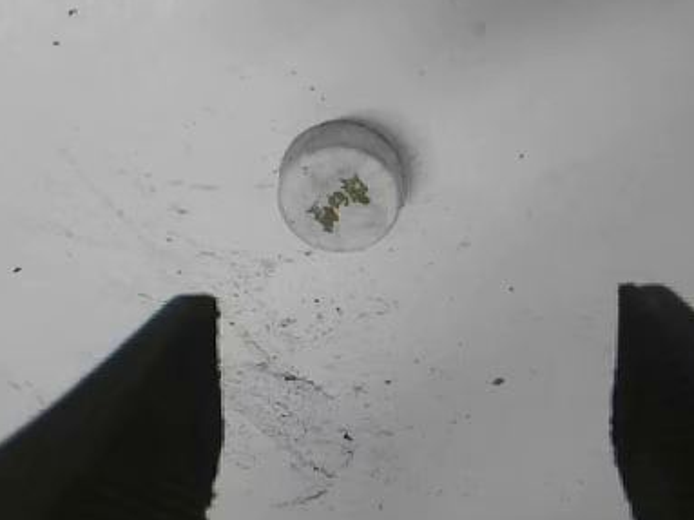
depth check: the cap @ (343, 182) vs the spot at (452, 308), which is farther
The spot at (452, 308) is deeper.
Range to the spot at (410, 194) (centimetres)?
Somewhere near 21.5 centimetres.
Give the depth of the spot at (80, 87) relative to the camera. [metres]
That's 0.206 metres.
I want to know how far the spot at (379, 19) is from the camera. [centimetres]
About 19.2 centimetres.
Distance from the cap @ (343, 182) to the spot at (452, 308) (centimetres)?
Somewhere around 5.2 centimetres.
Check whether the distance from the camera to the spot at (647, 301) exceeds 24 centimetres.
no
